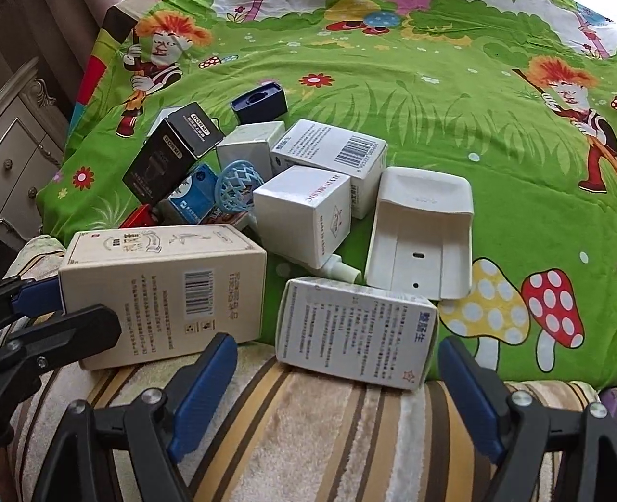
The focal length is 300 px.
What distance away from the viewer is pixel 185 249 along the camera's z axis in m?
0.125

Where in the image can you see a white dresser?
(2, 172)

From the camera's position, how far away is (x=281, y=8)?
14.97 inches

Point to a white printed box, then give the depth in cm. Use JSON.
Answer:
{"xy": [358, 334], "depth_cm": 12.1}

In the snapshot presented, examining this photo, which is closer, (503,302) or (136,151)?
(503,302)

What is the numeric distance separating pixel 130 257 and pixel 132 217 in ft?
0.261

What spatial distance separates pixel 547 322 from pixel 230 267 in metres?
0.194

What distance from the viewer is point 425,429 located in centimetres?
9.5

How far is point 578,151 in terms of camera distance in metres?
0.196

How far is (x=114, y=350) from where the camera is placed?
0.110 metres

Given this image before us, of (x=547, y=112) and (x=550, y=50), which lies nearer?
(x=547, y=112)

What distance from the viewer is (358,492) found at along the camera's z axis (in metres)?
0.074

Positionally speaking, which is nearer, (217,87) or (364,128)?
(364,128)

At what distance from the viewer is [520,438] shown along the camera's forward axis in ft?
0.157

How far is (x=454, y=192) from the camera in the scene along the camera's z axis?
0.554 feet

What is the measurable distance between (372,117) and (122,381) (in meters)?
0.269

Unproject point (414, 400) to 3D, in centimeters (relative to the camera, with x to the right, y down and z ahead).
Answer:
(4.5, 6.6, 11.2)

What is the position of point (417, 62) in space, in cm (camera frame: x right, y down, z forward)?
(12.6, -23.1, 29.0)

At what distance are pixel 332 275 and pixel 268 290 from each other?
45 mm

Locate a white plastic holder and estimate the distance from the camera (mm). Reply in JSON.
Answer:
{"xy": [421, 235], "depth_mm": 178}
